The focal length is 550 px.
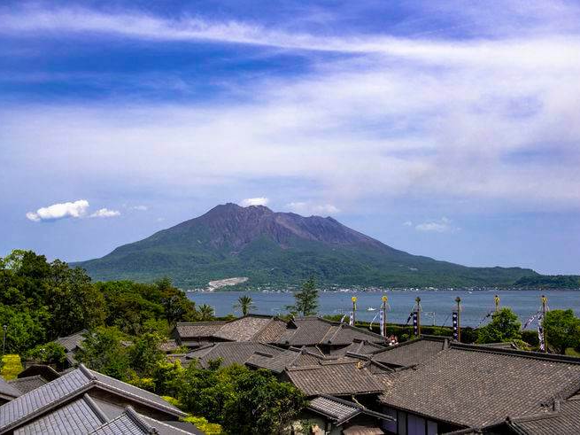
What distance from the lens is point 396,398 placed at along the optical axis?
22.1m

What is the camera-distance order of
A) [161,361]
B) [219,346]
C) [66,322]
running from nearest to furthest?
[161,361] → [219,346] → [66,322]

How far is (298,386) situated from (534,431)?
907 centimetres

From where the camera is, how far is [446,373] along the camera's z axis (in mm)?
22943

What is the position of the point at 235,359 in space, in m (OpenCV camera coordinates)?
(-3.54, 9.28, 36.32)

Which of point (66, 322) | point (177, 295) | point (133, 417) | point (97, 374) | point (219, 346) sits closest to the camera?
point (133, 417)

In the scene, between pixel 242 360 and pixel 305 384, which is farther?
pixel 242 360

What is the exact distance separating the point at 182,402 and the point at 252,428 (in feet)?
27.7

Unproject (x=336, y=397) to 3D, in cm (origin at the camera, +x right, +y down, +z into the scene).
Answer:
(182, 698, 2154)

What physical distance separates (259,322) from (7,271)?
21271 mm

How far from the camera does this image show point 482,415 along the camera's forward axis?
18.7m

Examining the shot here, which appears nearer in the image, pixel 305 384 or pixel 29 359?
pixel 305 384

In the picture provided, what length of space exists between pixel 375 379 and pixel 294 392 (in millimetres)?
5868

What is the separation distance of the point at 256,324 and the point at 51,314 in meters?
16.9

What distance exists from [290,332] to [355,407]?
25.7m

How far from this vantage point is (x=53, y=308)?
4598 centimetres

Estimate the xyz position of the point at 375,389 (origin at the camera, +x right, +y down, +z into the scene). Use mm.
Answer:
(3451, 6978, 22550)

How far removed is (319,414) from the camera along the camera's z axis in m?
20.0

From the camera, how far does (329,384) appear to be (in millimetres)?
22368

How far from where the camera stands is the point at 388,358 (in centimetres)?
3127

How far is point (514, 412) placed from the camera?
18182mm

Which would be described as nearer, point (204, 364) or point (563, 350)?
point (204, 364)

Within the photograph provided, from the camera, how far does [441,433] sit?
63.4ft
